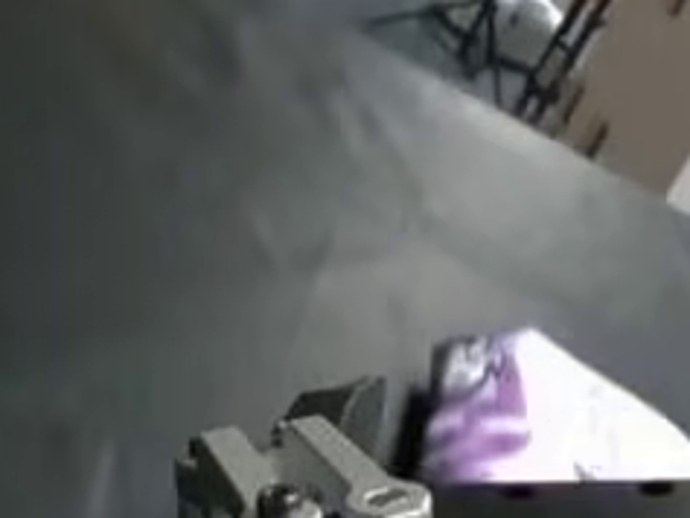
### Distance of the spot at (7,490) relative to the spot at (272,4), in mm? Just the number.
364

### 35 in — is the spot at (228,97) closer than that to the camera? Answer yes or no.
yes

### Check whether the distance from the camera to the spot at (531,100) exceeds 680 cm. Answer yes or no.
no

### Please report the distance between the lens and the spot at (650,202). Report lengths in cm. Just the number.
56.1

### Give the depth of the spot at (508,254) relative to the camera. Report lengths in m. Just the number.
0.417

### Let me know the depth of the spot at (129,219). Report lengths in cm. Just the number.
31.7

